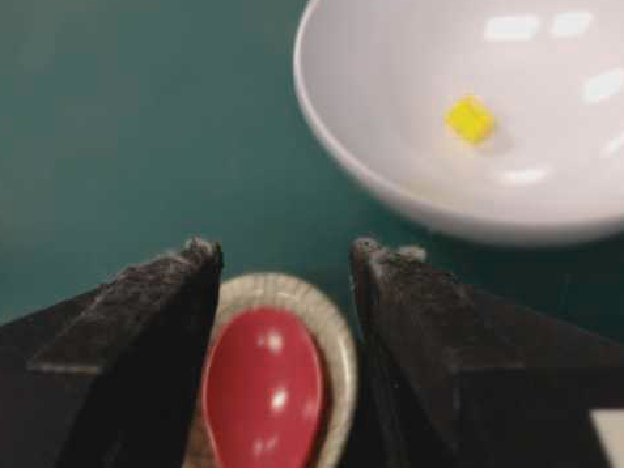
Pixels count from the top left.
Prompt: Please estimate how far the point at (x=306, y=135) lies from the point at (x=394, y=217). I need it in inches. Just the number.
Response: 2.3

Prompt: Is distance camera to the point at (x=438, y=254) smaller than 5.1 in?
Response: No

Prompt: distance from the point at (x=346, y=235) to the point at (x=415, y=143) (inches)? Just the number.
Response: 1.8

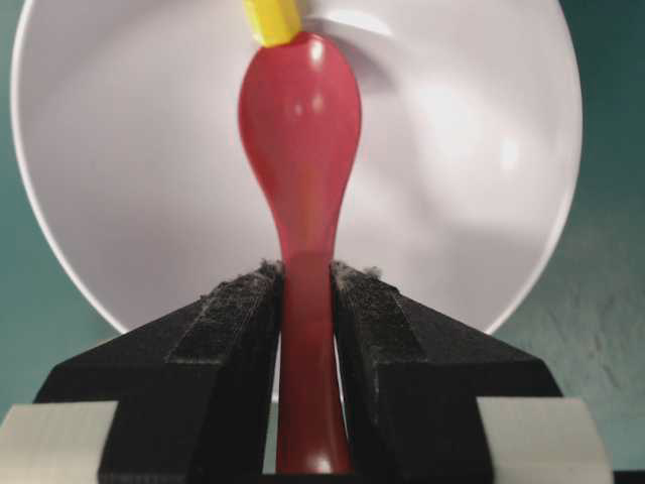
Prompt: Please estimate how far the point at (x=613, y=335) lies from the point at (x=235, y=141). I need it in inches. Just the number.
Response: 6.2

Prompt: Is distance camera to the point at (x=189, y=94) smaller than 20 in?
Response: Yes

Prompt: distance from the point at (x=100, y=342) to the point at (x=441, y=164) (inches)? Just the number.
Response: 6.8

